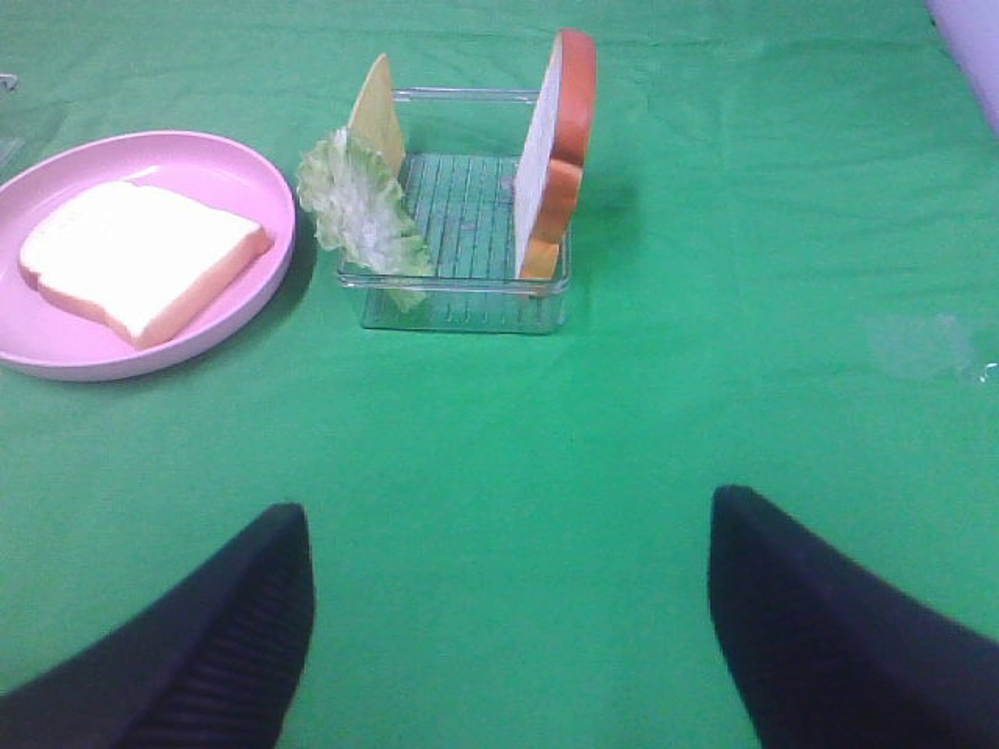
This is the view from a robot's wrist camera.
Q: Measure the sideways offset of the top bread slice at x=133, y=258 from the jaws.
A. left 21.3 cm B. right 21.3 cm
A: A
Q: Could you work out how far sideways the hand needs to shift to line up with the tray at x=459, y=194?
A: left 1.9 cm
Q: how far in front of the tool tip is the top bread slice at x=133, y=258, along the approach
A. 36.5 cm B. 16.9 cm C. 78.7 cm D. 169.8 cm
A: A
